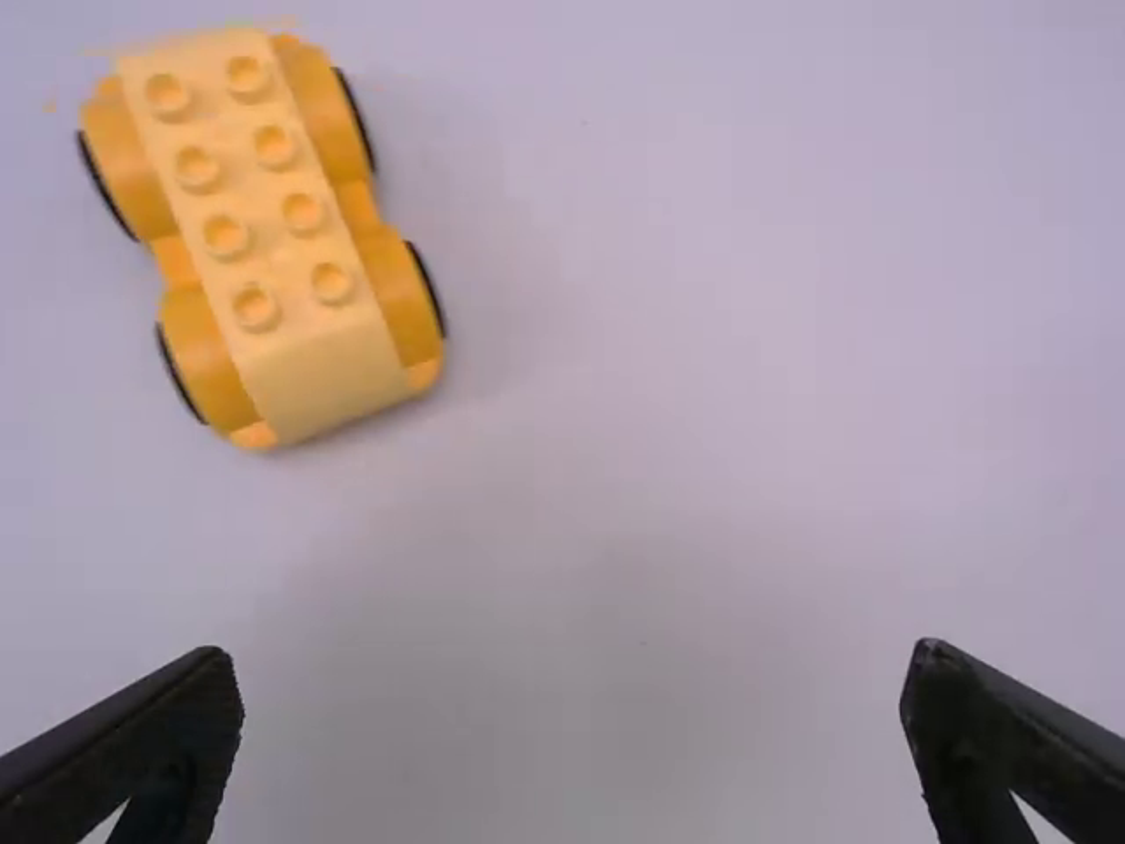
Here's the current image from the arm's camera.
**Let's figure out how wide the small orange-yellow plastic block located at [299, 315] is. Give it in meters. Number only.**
0.031

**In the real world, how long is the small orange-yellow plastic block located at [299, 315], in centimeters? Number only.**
8.6

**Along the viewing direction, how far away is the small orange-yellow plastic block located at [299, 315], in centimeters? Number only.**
14.0

